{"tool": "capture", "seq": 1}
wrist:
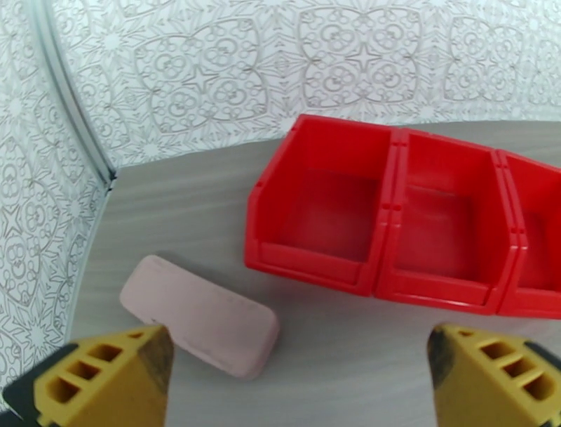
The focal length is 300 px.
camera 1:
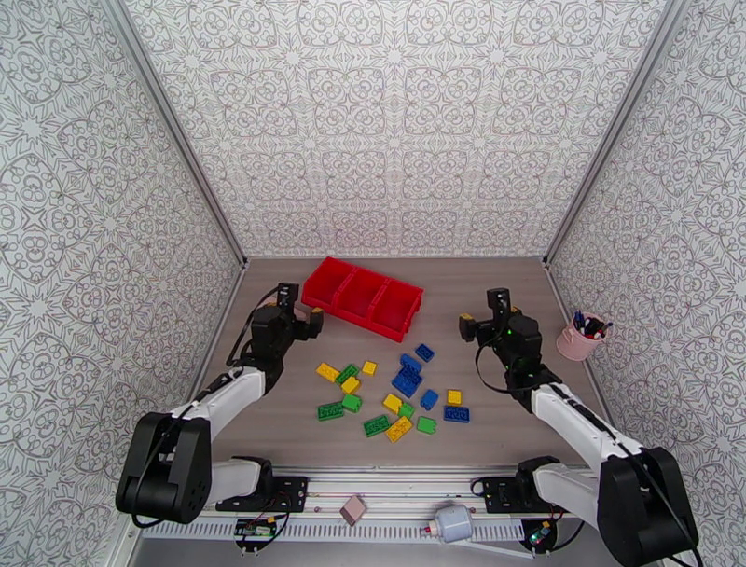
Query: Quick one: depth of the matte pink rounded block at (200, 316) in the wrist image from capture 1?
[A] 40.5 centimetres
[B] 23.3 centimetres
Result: [B]
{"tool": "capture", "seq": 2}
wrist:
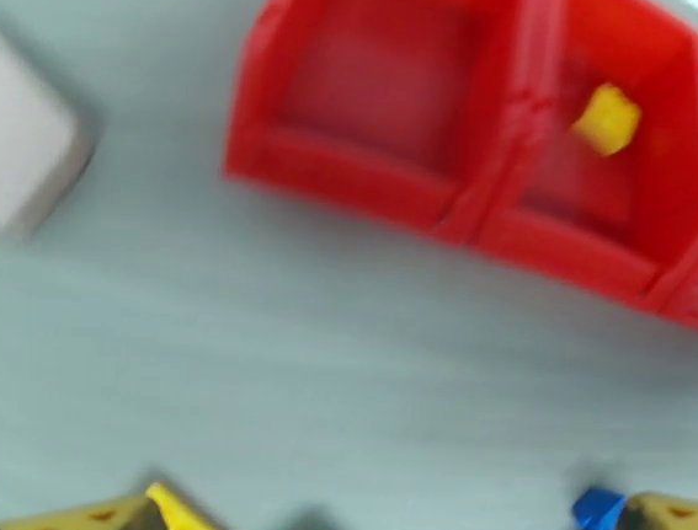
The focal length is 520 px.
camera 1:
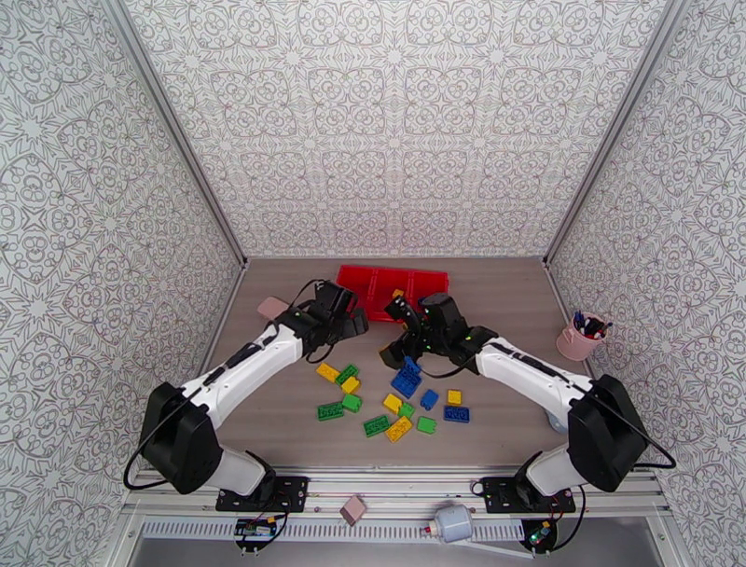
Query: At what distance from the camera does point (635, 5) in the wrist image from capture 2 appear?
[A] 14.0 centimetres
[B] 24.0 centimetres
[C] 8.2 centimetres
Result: [B]
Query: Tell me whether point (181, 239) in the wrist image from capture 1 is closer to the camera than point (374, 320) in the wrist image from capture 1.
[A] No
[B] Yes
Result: [A]
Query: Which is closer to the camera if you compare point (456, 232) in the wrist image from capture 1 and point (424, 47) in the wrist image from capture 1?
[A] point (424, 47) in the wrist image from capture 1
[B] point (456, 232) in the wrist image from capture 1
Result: [B]
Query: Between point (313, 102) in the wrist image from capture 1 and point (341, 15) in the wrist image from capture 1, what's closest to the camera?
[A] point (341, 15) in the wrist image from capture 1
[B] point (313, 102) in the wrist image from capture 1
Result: [A]
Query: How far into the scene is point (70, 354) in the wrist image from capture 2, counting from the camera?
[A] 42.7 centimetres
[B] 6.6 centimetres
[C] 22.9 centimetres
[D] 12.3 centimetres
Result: [C]
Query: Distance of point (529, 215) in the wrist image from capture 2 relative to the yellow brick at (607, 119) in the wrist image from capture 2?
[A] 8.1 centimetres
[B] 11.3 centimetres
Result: [B]
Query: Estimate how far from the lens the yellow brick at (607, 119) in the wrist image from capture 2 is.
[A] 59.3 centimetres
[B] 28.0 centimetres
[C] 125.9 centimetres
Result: [B]
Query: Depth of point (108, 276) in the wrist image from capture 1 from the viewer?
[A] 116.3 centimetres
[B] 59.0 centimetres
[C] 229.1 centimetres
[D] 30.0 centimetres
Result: [D]
